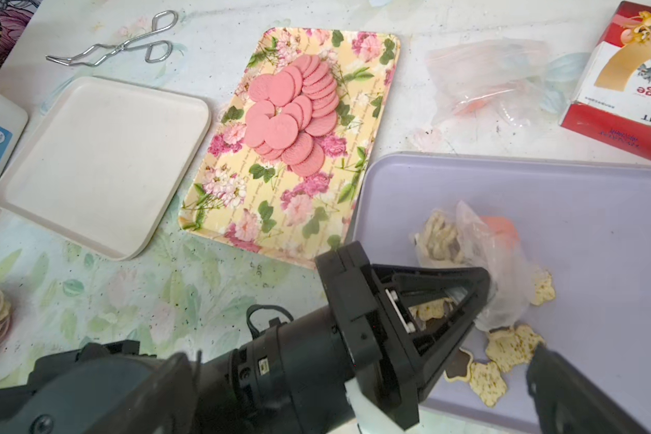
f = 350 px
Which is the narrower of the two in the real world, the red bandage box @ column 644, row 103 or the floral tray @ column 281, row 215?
the red bandage box

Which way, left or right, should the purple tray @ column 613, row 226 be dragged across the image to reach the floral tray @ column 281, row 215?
left

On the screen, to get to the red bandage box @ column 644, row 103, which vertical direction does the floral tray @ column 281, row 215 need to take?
up

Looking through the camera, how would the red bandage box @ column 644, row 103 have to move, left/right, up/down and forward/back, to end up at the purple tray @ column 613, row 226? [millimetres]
left: 28 mm, then down: 105 mm, then forward: 1 mm

